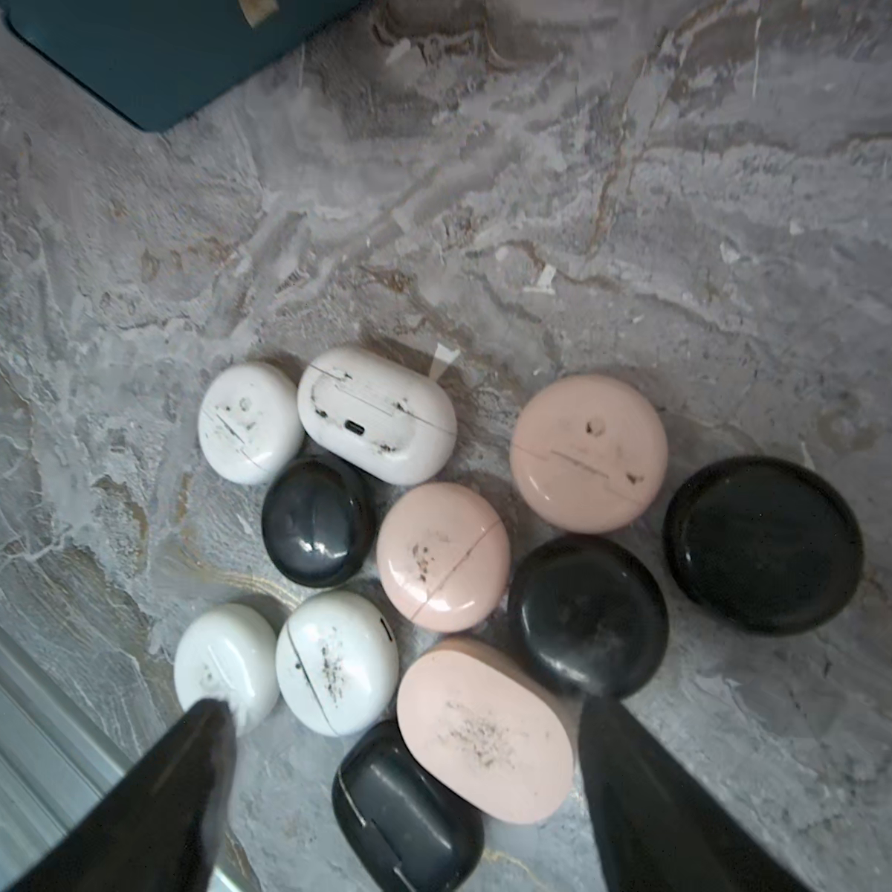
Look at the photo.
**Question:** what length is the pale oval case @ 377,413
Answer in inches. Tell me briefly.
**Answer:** The longest side of the pale oval case @ 377,413 is approximately 2.6 in.

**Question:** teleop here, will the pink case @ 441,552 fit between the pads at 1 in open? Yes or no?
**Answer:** No.

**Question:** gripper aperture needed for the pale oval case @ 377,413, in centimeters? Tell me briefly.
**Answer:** The width across the pale oval case @ 377,413 works out to 3.9 cm.

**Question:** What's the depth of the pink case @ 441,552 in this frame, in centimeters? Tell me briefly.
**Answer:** The pink case @ 441,552 has a depth from the camera of 17.5 cm.

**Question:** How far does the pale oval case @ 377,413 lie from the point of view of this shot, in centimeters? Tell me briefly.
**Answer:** The range from the camera to the pale oval case @ 377,413 is 18.5 cm.

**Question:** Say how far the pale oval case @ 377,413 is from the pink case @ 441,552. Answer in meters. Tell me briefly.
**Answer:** Going straight from the pale oval case @ 377,413 to the pink case @ 441,552 covers 0.052 m.

